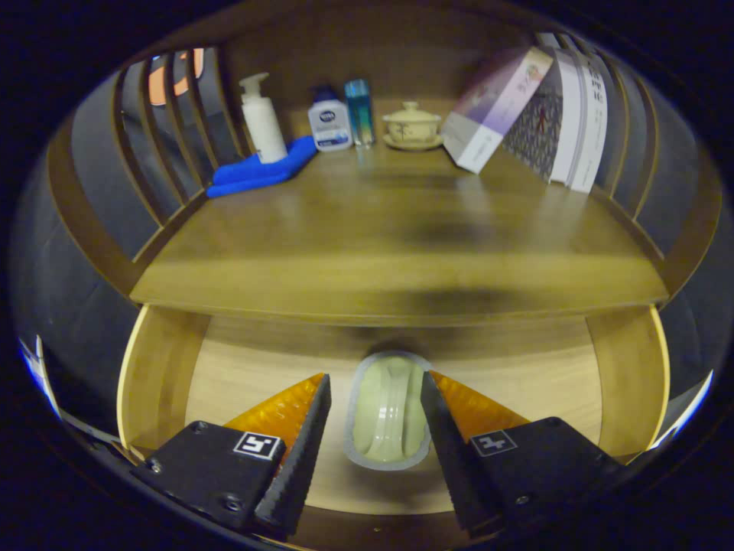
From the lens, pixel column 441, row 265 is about 0.16 m away.
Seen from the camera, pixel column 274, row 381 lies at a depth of 0.22 m.
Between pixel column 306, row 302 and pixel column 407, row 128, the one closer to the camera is pixel column 306, row 302.
